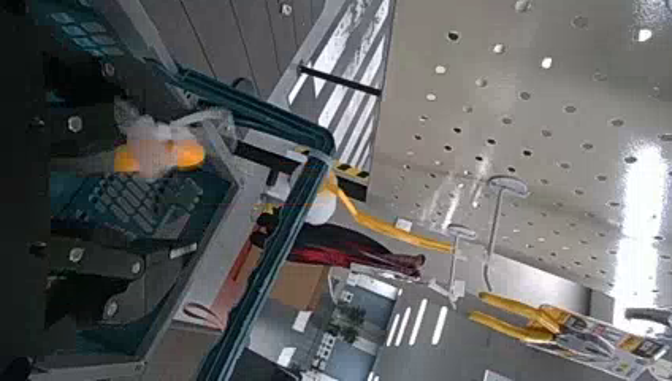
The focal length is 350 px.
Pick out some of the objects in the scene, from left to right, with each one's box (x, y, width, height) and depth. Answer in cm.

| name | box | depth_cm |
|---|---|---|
| teal plastic crate | [151, 60, 183, 321] | 21.5 |
| yellow plastic strap | [330, 184, 123, 70] | 31.4 |
| white pegboard | [369, 0, 303, 306] | 21.6 |
| metal pegboard hook | [447, 224, 30, 84] | 46.1 |
| yellow plastic strap | [469, 311, 86, 32] | 42.0 |
| yellow handled pliers | [469, 292, 146, 70] | 41.7 |
| yellow plastic strap | [479, 292, 82, 41] | 40.5 |
| metal pegboard hook | [483, 175, 46, 117] | 32.7 |

